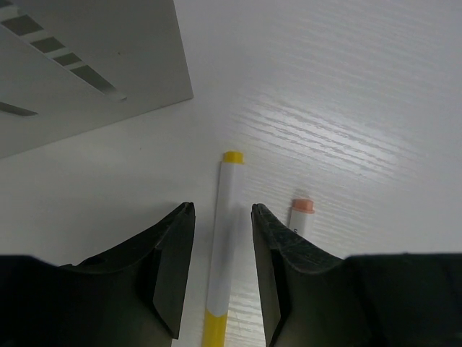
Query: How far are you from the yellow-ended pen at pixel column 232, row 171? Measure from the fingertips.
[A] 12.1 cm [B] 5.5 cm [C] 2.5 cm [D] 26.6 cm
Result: C
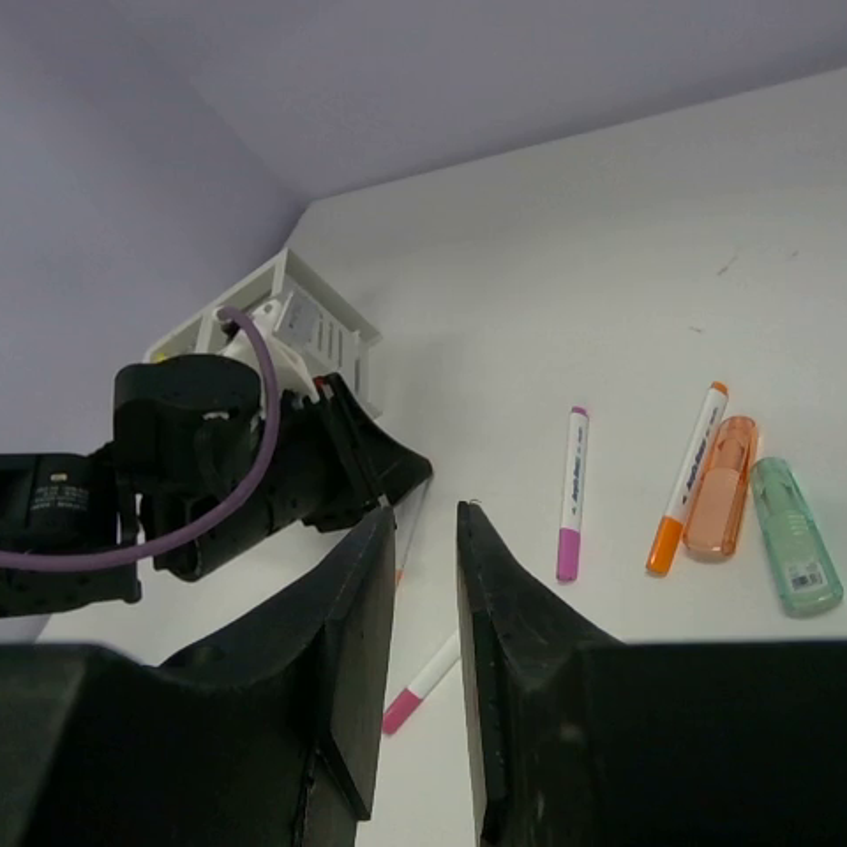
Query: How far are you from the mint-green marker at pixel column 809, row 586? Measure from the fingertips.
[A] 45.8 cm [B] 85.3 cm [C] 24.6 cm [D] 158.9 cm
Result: C
